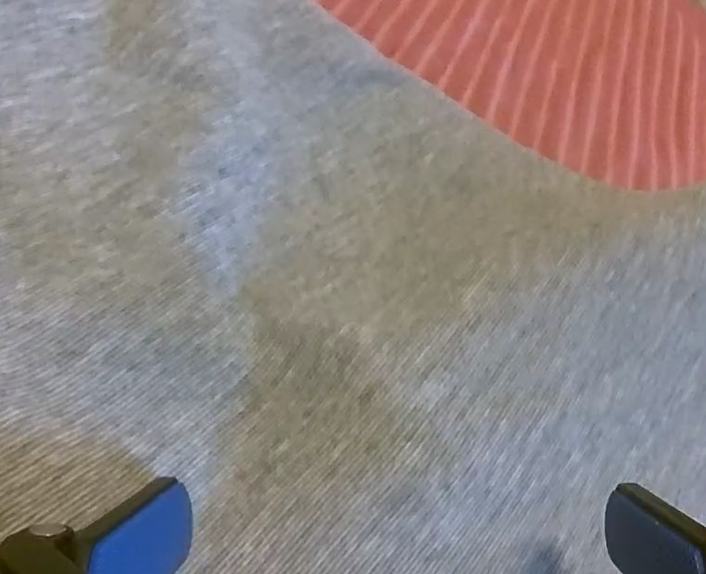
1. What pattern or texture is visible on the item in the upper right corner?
It has a ribbed texture of roughly parallel raised lines.
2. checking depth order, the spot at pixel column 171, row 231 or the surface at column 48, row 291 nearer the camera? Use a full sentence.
Comparing the spot at pixel column 171, row 231 with the surface at column 48, row 291, the nearer to the camera is the surface at column 48, row 291.
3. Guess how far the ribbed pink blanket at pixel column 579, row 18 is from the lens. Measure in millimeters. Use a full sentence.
The ribbed pink blanket at pixel column 579, row 18 lies at roughly 404 mm from the camera.
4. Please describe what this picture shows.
The picture shows a close view of grey fabric with a ribbed, pinkish-red material at the upper right and the blue-and-black fingers of a gripper at the lower edges.
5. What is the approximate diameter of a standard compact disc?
A standard compact disc is approximately 12 centimetres in diameter.
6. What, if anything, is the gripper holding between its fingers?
Nothing
